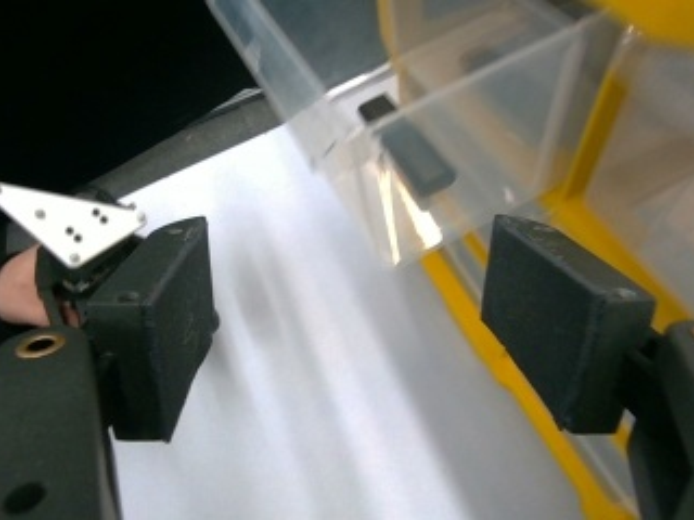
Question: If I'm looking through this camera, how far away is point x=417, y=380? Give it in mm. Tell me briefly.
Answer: Relative to the camera, point x=417, y=380 sits at a depth of 385 mm.

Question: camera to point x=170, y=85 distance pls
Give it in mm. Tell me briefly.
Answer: Point x=170, y=85 sits 1240 mm from the camera.

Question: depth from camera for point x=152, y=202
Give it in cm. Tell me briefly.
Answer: In camera coordinates, point x=152, y=202 has a depth of 52.4 cm.

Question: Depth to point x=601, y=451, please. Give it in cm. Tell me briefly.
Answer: In this image, the depth of point x=601, y=451 is roughly 32.3 cm.

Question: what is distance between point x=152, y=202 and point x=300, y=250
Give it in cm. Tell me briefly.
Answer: Point x=152, y=202 and point x=300, y=250 sit about 19.3 cm from each other.

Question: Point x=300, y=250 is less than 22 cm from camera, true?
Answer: No.

